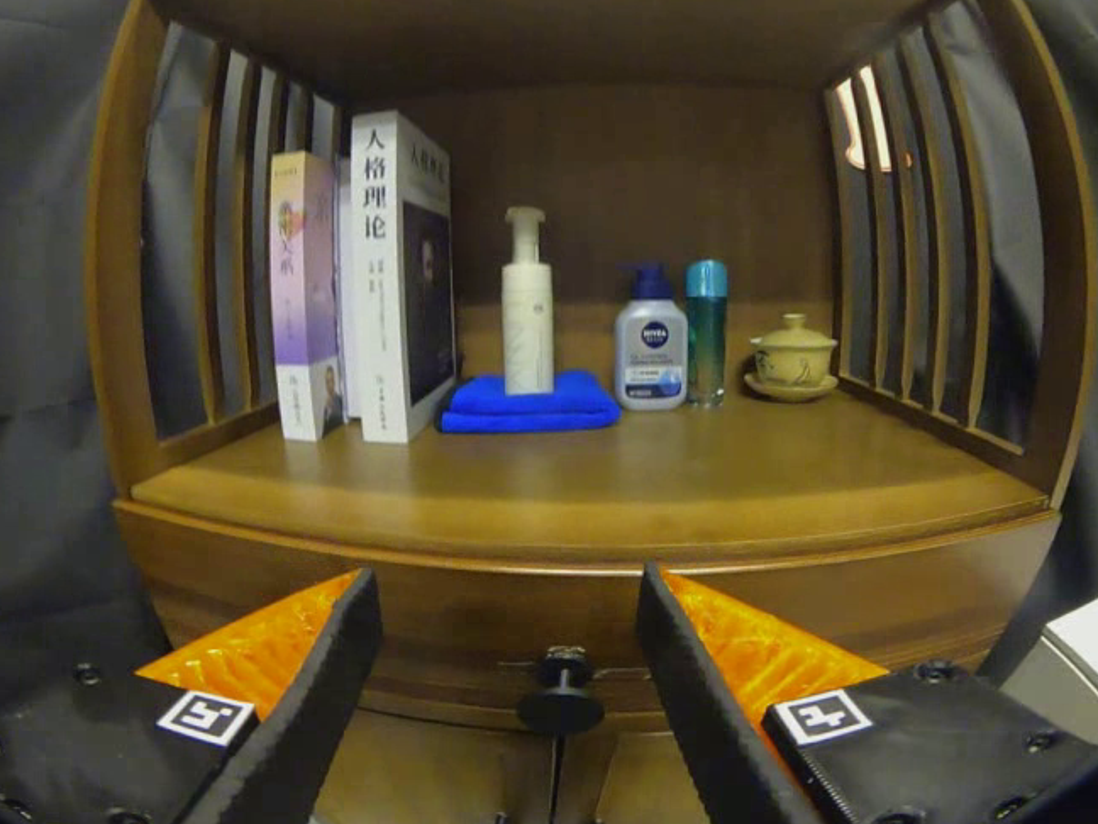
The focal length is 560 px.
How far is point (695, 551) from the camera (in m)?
0.214
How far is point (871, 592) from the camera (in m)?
0.197
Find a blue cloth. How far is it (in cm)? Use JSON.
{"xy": [578, 407], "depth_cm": 39.8}
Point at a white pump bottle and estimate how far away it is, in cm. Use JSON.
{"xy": [526, 275], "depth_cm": 44.8}
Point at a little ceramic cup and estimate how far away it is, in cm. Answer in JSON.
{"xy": [797, 348], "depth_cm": 42.7}
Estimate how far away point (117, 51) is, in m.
0.223
